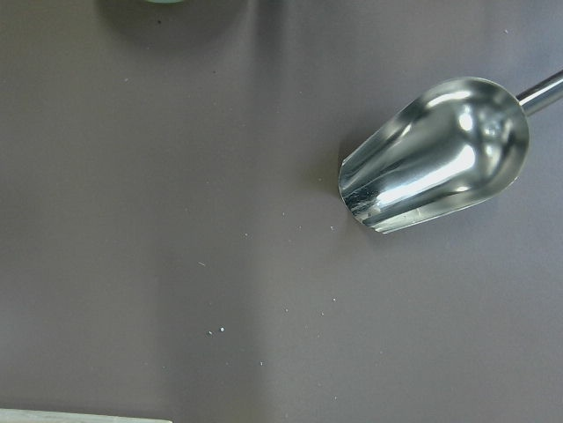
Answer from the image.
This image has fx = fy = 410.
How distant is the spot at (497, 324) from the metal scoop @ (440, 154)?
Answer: 6.2 inches
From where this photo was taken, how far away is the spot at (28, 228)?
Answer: 14.3 inches
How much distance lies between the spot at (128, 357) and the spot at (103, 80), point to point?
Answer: 9.7 inches
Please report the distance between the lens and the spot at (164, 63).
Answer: 14.0 inches
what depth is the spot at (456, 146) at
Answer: 12.7 inches
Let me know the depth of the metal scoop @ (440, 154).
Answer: 12.7 inches
